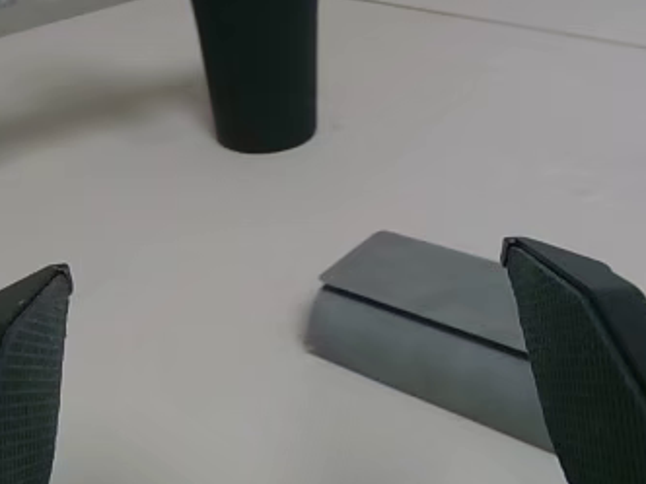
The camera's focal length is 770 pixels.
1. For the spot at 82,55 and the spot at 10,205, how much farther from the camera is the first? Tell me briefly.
Depth-wise, the spot at 82,55 exceeds the spot at 10,205 by 19.4 centimetres.
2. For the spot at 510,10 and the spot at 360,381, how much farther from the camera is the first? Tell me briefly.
Depth-wise, the spot at 510,10 exceeds the spot at 360,381 by 34.5 centimetres.
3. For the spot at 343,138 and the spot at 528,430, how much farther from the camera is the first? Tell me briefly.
Depth-wise, the spot at 343,138 exceeds the spot at 528,430 by 19.1 centimetres.
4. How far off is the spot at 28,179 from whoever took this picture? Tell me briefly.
The distance from the camera to the spot at 28,179 is 38.6 centimetres.
